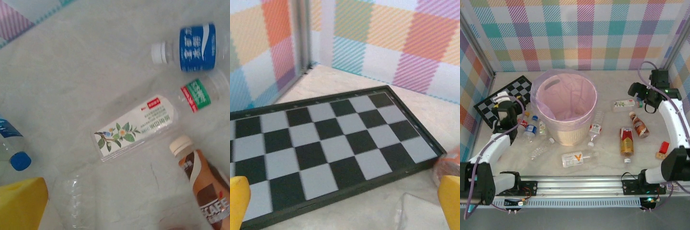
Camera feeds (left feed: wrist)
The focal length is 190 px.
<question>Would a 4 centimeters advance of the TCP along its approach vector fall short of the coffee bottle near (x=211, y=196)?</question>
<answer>yes</answer>
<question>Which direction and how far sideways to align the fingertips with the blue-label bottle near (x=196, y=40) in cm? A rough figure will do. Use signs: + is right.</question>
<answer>8</answer>
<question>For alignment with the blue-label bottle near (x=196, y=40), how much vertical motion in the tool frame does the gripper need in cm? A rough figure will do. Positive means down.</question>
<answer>-5</answer>
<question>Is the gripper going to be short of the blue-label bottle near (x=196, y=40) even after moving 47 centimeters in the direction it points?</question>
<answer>no</answer>
